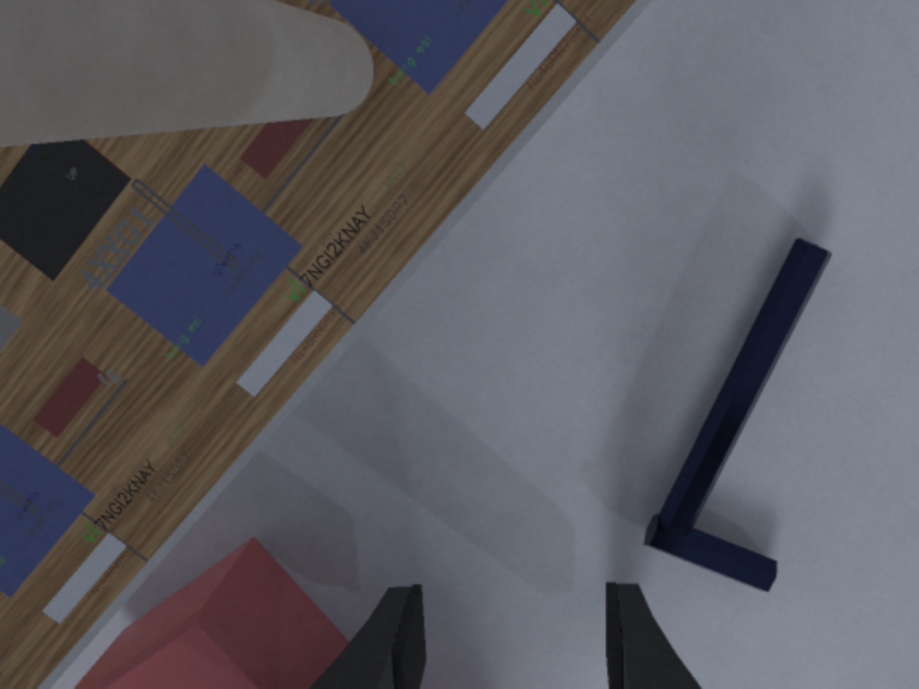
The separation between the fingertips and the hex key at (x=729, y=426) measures 5.5 cm.
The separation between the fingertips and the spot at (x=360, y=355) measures 5.8 cm.
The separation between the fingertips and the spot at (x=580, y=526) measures 2.2 cm.
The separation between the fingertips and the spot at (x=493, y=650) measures 1.3 cm.
